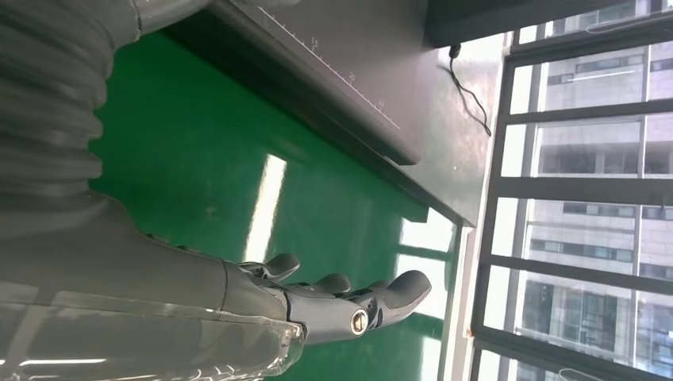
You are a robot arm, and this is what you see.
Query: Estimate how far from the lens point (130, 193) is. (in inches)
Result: 9.0 inches.
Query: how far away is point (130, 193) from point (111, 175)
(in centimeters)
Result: I'd say 1.7 centimeters.
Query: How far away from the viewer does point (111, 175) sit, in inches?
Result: Close to 8.7 inches.
